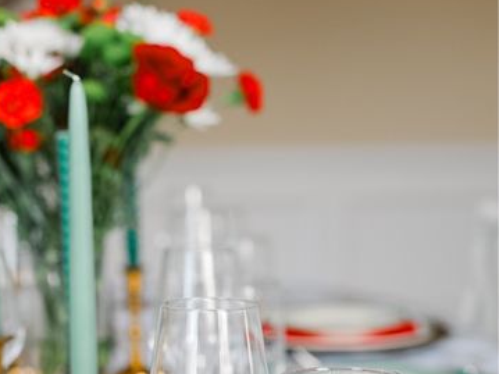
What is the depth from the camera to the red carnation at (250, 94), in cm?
190.8
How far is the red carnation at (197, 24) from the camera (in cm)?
184.9
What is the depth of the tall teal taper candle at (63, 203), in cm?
164.7
